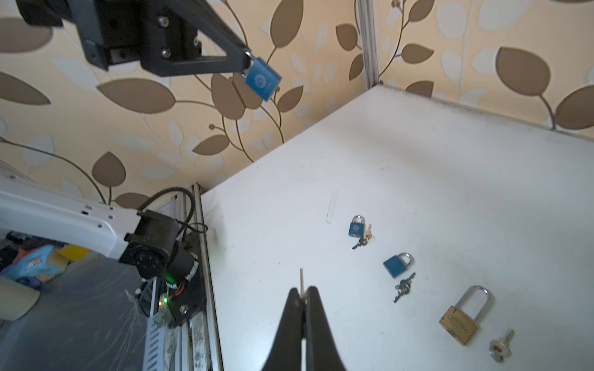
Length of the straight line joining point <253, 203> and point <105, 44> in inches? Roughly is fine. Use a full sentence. Point <253, 203> and point <105, 44> sit about 16 in from each other.
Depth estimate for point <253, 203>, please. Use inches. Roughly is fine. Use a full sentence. The camera's distance to point <253, 203> comes out to 21 in.
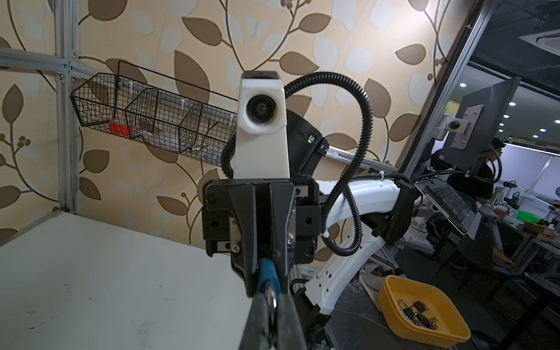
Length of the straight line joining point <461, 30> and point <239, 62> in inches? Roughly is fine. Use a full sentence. Point <461, 30> and point <239, 62> sit about 24 in from each other.
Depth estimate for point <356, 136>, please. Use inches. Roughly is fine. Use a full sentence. The camera's distance to point <356, 136> comes out to 28 in.
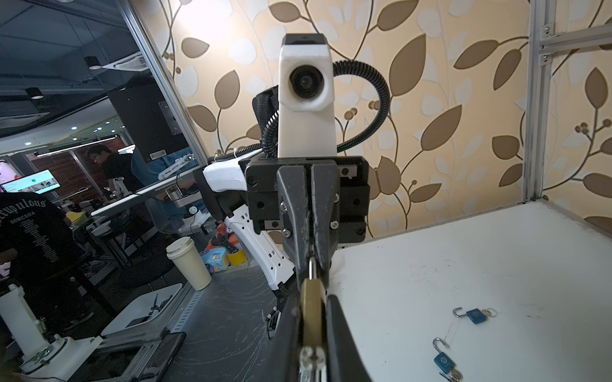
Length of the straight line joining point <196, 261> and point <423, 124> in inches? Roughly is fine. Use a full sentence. Point <196, 261> and point <423, 124> sit about 36 in from each other.
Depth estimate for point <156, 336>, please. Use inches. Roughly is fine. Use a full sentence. The camera's distance to point <156, 336> comes out to 26 in.
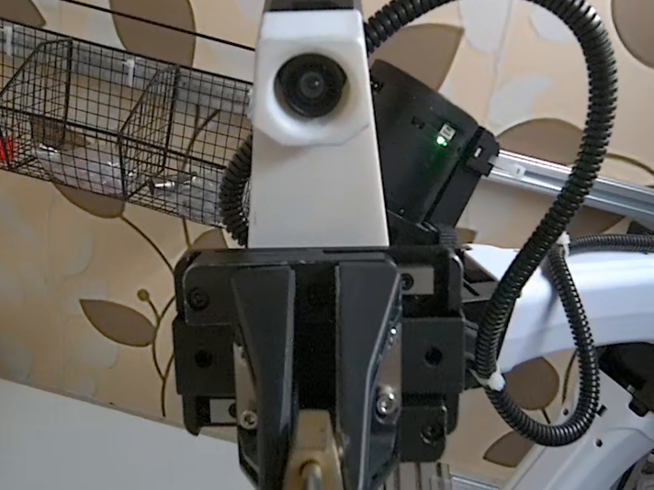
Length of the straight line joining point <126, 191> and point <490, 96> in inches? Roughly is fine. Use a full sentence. Point <126, 191> and point <490, 96> sit about 16 in from each other.
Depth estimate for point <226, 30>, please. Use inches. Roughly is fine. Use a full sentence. The camera's distance to point <226, 30> comes out to 27 in.
